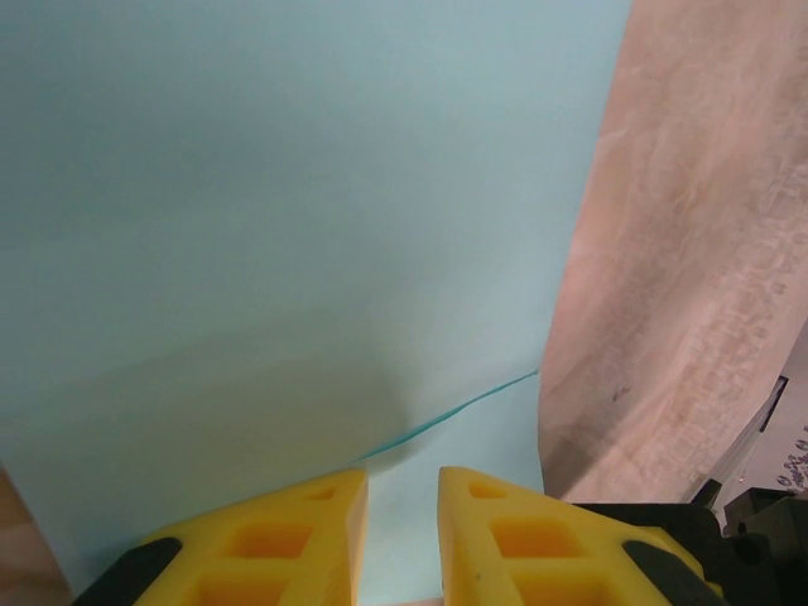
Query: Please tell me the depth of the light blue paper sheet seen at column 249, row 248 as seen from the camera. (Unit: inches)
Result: Approximately 2.3 in
